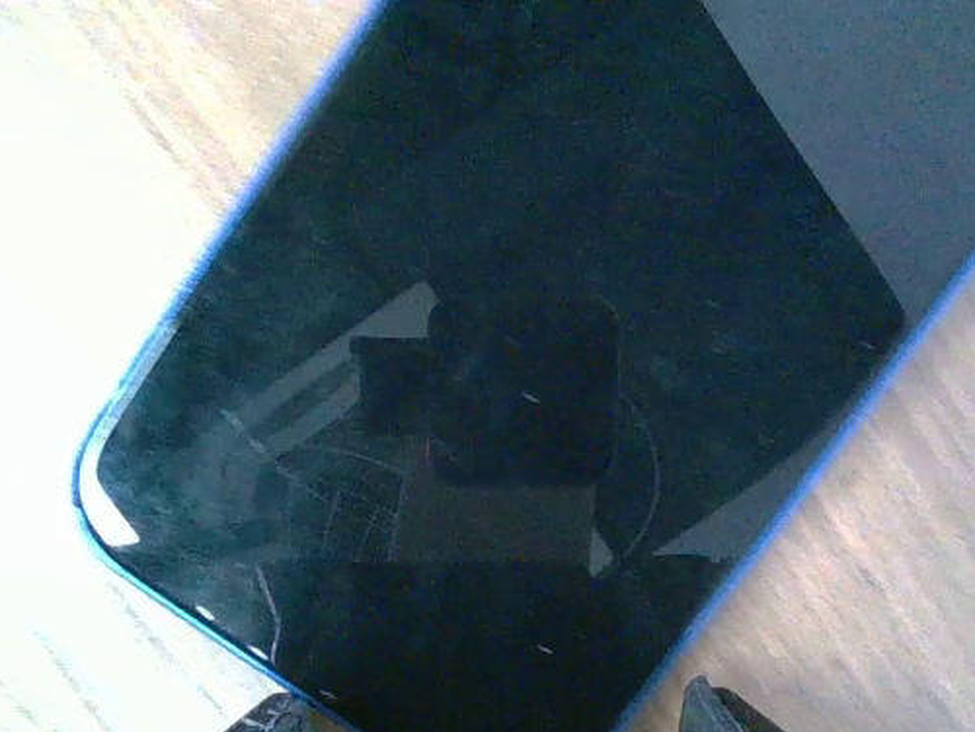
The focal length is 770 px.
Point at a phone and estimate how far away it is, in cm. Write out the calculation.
Position in the image: (535, 323)
Edge pixels: (297, 127), (805, 480)
Apparent size = sqrt((805 - 297)^2 + (480 - 127)^2) = 619 px
Actual size ≈ 7.5 cm
Depth = focal length * actual size / apparent size = 770 * 7.5 / 619 = 9.3 cm
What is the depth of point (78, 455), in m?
0.092
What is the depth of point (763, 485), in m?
0.096
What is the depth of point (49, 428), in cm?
9.2
